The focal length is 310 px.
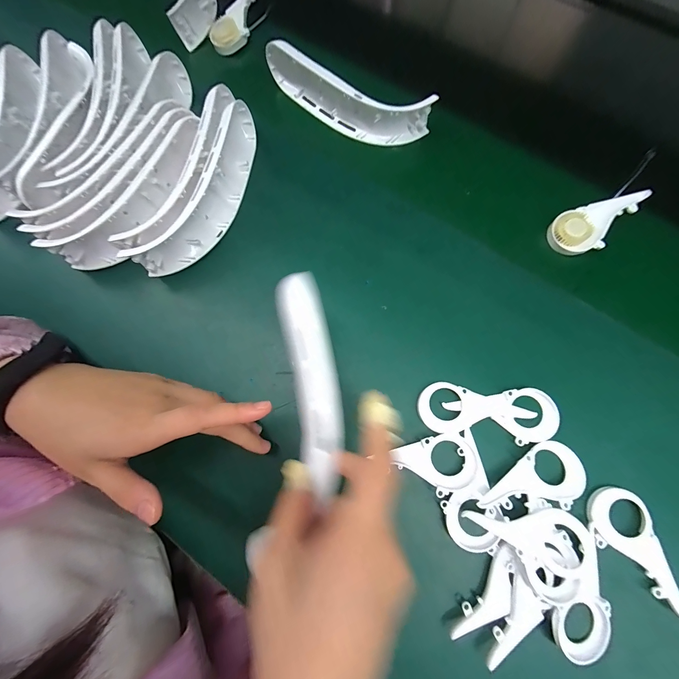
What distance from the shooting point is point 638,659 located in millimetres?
242

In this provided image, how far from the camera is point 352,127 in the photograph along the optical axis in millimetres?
372

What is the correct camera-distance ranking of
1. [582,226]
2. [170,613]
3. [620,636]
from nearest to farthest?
1. [170,613]
2. [620,636]
3. [582,226]

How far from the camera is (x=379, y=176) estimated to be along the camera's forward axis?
0.348m

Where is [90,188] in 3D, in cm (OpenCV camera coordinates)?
(-23.9, -14.4, 29.8)

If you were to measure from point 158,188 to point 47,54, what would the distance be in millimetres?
230

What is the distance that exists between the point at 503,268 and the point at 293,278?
22.8 cm

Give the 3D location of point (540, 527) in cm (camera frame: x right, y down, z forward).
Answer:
(15.7, 14.7, 24.4)

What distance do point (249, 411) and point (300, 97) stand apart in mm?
388

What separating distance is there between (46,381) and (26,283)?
1.796 feet

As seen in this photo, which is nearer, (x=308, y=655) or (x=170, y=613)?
(x=308, y=655)

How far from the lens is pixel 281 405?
0.943 ft

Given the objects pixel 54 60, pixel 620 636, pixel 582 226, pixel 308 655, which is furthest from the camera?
pixel 54 60

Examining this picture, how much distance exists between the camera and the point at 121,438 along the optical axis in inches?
7.59

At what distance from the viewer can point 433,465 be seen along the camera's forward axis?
0.870 ft

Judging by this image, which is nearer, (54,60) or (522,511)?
(522,511)

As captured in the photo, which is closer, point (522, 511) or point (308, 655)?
point (308, 655)

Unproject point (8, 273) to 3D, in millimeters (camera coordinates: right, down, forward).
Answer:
(-590, -116, 552)

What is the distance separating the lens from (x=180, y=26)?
401 mm

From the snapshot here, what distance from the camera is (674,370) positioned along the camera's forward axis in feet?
0.952

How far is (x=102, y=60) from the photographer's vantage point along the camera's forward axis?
346 millimetres

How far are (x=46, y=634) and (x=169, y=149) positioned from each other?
14.65 inches

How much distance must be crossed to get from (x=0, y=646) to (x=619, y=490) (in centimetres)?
40.8
